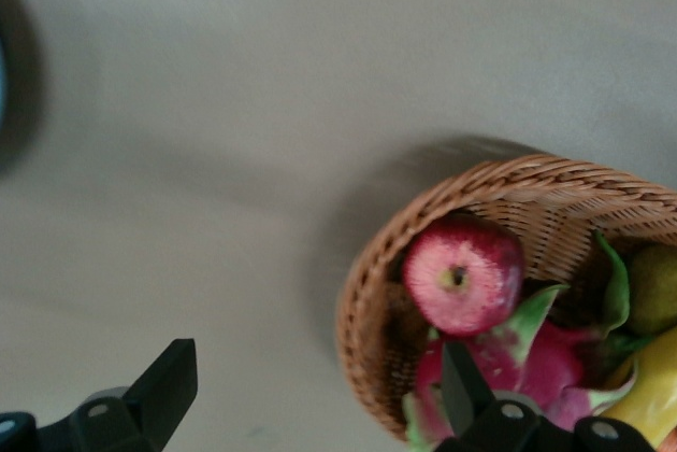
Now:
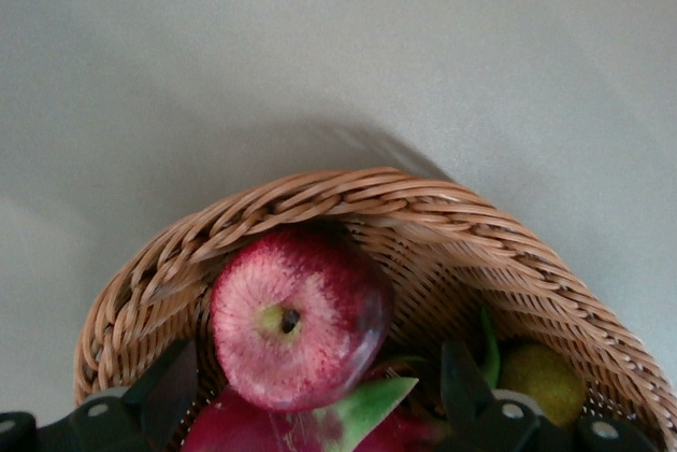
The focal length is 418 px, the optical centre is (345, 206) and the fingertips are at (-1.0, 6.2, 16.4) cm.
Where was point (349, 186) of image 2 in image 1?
[465, 183]
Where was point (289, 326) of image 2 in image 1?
[460, 279]
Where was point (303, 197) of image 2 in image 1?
[439, 200]
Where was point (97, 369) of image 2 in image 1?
[352, 346]
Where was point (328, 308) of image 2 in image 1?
[480, 259]
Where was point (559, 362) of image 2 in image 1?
[674, 251]
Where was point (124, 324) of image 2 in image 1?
[360, 314]
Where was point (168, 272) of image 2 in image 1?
[376, 274]
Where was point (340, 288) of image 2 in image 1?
[483, 245]
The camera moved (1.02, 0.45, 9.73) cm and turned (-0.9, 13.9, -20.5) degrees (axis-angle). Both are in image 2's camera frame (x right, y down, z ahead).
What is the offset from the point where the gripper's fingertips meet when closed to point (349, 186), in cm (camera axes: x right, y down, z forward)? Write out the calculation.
In image 1: (465, 183)
Lens distortion: small, but the point shifts too little to triangulate reliably
Depth ≈ 15.6 cm
Right of the camera = (x - centre x) · depth / focal length = (349 - 345) · 15.6 / 418 = 0.1 cm
Down from the camera = (y - centre y) · depth / focal length = (186 - 206) · 15.6 / 418 = -0.7 cm
From the fingertips = (right, down, depth) - fingertips = (0.1, -0.7, 15.6) - (-1.0, 6.2, 16.4) = (1.1, -6.9, -0.8) cm
Between the fingers? no
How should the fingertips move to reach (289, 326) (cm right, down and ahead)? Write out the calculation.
In image 1: (460, 279)
Lens distortion: small
Corrected for the turn = (460, 279) rotated by (0.9, -13.9, 20.5) degrees = (327, 287)
Parallax in y = 287 - 326 = -39 px
Pixels from centre = 287 - 206 = 81 px
Depth = (focal length · move down - pixels from centre · move ahead) / parallax = (418 · 0.45 - 81 · 9.73) / (-39) = (188.1 - 788.13) / (-39) = -600.03 / (-39) = 15.4 cm
Right of the camera = (x - centre x) · depth / focal length = (289 - 345) · 15.4 / 418 = -2.1 cm
Down from the camera = (y - centre y) · depth / focal length = (326 - 206) · 15.4 / 418 = 4.4 cm
From the fingertips = (right, down, depth) - fingertips = (-2.1, 4.4, 15.4) - (-1.0, 6.2, 16.4) = (-1.1, -1.8, -1.0) cm
Between the fingers? no
